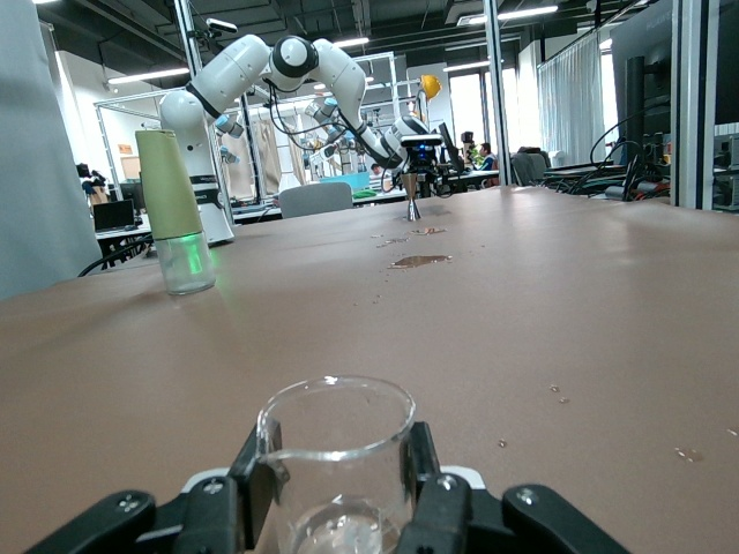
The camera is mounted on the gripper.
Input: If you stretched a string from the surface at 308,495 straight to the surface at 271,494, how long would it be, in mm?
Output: ~24 mm
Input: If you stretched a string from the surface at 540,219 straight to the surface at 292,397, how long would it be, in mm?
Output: ~808 mm
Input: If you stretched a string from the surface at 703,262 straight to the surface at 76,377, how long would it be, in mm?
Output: ~594 mm
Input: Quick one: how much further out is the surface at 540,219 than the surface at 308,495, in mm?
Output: Something like 739 mm.
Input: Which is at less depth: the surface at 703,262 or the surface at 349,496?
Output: The surface at 349,496 is closer.
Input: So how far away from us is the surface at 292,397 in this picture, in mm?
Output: Around 156 mm.
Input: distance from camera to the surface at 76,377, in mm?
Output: The depth is 380 mm.
